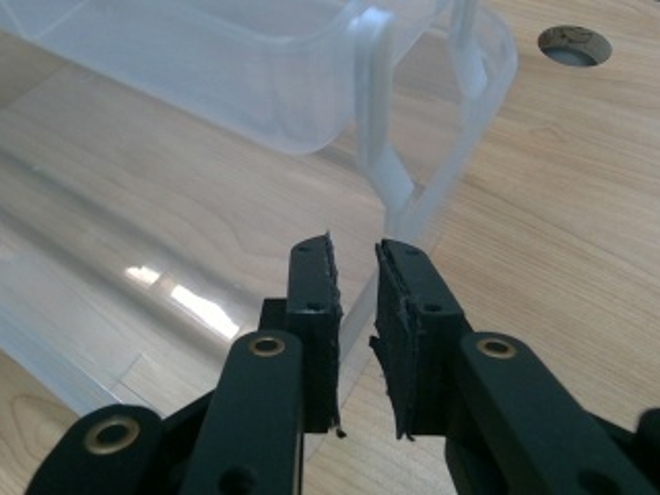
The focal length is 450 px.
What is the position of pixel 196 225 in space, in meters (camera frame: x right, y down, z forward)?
(-0.075, -0.012, 0.250)

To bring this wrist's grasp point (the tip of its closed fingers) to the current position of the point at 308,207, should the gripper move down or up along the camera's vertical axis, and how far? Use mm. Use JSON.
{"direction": "up", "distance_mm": 29}

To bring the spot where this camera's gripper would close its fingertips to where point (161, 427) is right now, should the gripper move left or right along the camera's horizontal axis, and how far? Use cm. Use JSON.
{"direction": "left", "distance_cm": 2.7}

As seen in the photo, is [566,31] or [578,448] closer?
[578,448]

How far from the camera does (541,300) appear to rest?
0.221 m

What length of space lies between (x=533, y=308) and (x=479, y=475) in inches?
6.73

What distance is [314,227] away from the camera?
24.7 centimetres

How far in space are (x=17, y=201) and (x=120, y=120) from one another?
0.272 feet

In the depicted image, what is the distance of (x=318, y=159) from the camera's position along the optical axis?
10.80 inches

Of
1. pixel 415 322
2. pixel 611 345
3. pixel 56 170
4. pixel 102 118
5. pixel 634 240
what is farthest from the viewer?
pixel 102 118

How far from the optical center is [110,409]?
5.9cm

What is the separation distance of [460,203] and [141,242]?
0.180 metres

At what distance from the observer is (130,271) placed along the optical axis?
23.5cm

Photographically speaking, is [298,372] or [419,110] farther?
[419,110]

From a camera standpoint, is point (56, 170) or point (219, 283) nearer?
point (219, 283)

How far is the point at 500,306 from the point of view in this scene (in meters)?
0.220

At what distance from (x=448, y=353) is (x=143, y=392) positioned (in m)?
0.168

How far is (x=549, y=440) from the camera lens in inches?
2.05

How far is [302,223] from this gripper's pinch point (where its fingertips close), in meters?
0.139

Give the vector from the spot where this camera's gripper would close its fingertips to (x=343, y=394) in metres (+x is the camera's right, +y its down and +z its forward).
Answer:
(0.001, 0.058, 0.085)

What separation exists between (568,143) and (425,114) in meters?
0.088

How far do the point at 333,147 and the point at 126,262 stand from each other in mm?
139

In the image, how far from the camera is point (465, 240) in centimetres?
24.1

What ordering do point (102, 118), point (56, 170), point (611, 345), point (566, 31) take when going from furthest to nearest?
1. point (566, 31)
2. point (102, 118)
3. point (56, 170)
4. point (611, 345)

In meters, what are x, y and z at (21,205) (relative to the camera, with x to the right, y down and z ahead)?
(-0.186, -0.026, 0.262)

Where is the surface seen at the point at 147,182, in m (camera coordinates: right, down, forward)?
(-0.111, -0.040, 0.269)

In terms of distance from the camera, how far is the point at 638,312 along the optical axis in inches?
8.50
